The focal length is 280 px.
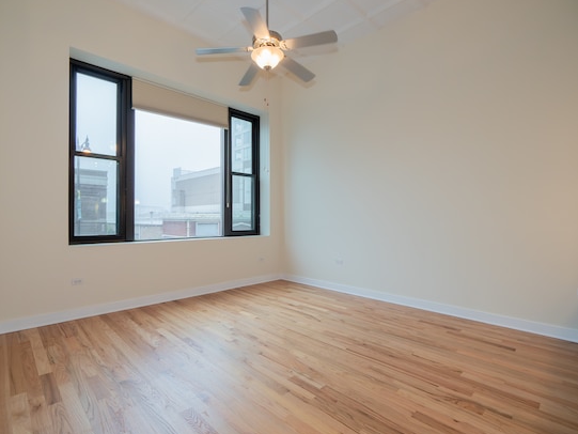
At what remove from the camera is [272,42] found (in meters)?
2.41

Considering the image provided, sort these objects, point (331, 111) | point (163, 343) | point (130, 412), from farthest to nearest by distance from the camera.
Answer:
1. point (331, 111)
2. point (163, 343)
3. point (130, 412)

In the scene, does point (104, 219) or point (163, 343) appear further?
point (104, 219)

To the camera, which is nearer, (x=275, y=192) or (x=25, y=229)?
(x=25, y=229)

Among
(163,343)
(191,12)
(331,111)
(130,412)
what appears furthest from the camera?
(331,111)

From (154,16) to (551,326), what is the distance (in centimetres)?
569

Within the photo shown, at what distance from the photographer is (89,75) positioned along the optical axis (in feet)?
10.8

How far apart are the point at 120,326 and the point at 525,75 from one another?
489cm

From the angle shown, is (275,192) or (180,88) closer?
(180,88)

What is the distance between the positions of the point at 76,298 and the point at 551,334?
4.91 meters

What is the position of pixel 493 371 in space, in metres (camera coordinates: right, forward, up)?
(1.53, 2.25, -1.16)

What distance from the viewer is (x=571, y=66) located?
9.39 ft

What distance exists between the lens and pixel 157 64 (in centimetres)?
360

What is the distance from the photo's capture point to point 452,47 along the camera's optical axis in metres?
3.48

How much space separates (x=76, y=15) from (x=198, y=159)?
218 cm

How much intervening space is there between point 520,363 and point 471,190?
1.78 metres

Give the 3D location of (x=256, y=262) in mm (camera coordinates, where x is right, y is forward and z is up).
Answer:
(-576, 4882, -788)

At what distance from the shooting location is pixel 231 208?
15.6 ft

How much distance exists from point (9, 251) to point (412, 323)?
13.8 feet

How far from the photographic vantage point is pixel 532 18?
3.01 meters

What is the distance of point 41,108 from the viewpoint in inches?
108

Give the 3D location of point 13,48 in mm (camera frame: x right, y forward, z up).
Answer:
(-2721, 2577, 1660)

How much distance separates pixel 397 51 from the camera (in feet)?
12.7
